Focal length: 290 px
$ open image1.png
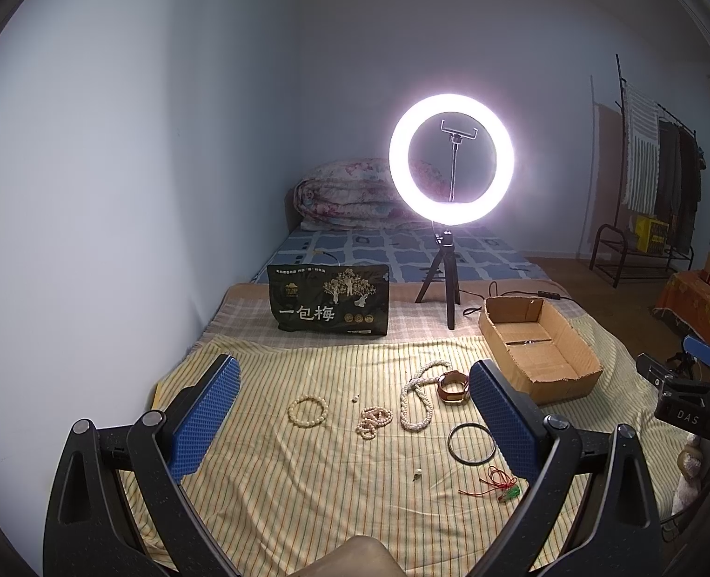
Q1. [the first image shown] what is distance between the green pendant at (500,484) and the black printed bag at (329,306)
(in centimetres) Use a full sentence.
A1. The estimated distance from the black printed bag at (329,306) to the green pendant at (500,484) is 43.3cm.

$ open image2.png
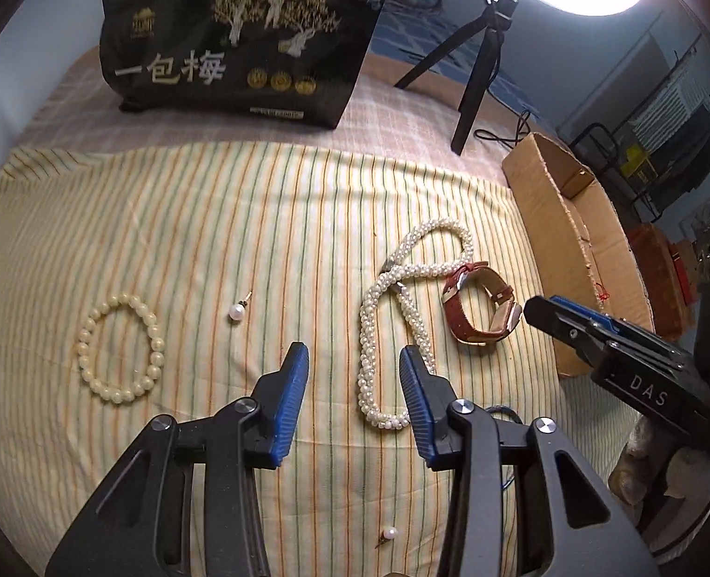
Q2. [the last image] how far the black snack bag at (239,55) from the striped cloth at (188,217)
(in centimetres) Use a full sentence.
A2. The distance from the black snack bag at (239,55) to the striped cloth at (188,217) is 13.4cm.

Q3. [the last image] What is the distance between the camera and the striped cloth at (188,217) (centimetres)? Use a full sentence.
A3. The striped cloth at (188,217) lies at roughly 15.4cm from the camera.

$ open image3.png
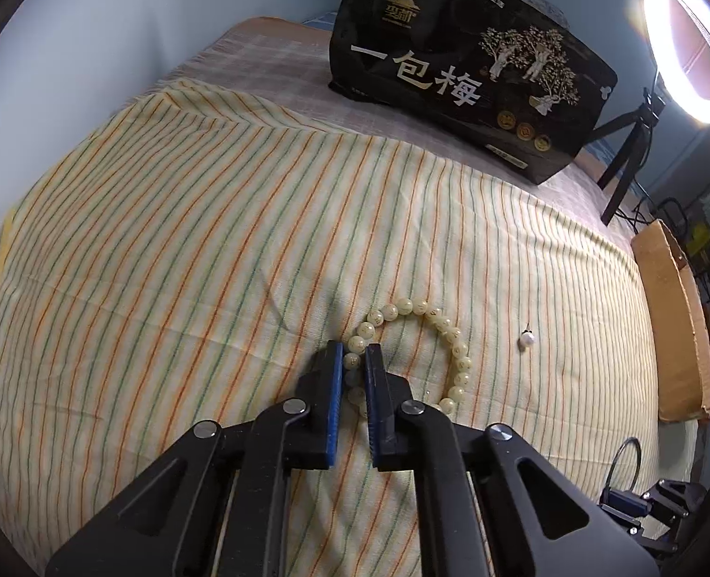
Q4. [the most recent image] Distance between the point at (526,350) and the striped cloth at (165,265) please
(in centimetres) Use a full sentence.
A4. Taking depth into account, the point at (526,350) and the striped cloth at (165,265) are 19.5cm apart.

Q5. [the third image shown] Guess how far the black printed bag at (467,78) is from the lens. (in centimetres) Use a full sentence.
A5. The picture puts the black printed bag at (467,78) at a depth of 17.2cm.

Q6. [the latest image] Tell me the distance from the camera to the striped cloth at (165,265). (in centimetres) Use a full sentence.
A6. The striped cloth at (165,265) appears at a camera distance of 11.2cm.

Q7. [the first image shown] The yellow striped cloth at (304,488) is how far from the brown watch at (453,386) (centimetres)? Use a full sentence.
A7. Going straight from the brown watch at (453,386) to the yellow striped cloth at (304,488) covers 28.1cm.

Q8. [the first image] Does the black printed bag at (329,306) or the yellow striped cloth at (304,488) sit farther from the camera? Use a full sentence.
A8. Checking the black printed bag at (329,306) against the yellow striped cloth at (304,488), the farther from the camera turns out to be the black printed bag.

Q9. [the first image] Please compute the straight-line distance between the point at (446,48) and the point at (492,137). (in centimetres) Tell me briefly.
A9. Straight-line distance, the point at (446,48) to the point at (492,137): 148.9cm.

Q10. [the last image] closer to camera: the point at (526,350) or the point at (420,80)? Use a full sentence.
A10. The point at (526,350) and the point at (420,80) differ in depth, and the closer of them is the point at (526,350).

